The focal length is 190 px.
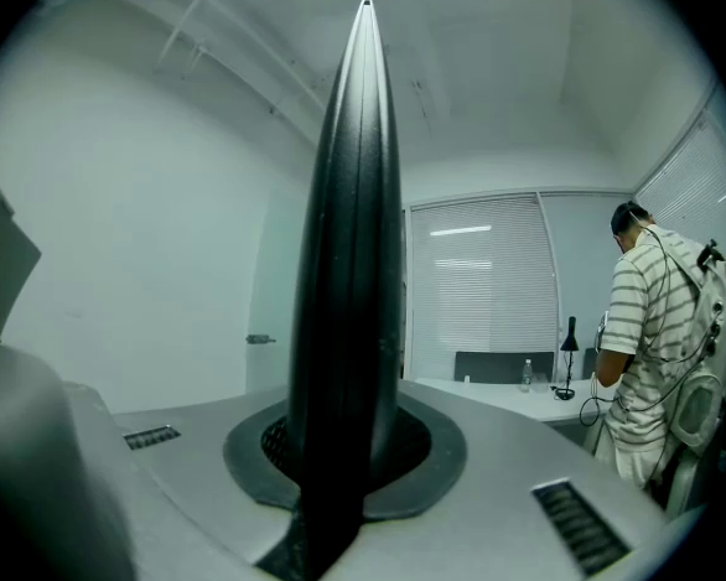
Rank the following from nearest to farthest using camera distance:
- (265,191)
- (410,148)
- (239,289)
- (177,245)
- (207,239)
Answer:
(177,245)
(207,239)
(239,289)
(265,191)
(410,148)

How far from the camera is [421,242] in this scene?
167.5 centimetres

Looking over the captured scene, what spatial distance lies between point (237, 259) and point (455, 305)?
1.831 meters

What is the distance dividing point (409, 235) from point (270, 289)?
4.506ft

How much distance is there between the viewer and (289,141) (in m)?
1.720

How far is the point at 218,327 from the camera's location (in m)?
1.166

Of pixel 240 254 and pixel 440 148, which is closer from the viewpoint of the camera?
pixel 240 254

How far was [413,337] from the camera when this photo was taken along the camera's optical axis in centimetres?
161.4

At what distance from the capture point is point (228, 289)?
124.7 centimetres

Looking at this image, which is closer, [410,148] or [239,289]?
[239,289]

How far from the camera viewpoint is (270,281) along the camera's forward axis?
1559 mm

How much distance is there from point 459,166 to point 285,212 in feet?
6.012

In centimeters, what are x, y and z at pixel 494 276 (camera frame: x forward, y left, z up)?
(138.4, -109.0, 10.3)

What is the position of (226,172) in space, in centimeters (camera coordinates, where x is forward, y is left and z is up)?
(116.7, 113.3, 97.7)

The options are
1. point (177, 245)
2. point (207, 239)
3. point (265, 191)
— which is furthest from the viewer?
point (265, 191)

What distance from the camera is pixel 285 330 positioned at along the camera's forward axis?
1672mm

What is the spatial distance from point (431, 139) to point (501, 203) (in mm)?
1092

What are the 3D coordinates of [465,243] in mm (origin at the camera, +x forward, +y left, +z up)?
(1510, -897, 403)

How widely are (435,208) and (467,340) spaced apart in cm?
121.1

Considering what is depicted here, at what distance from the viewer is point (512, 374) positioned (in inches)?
47.41

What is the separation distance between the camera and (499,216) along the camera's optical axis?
54.64 inches

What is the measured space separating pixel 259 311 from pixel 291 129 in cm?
216.0

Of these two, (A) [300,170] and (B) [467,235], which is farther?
(A) [300,170]
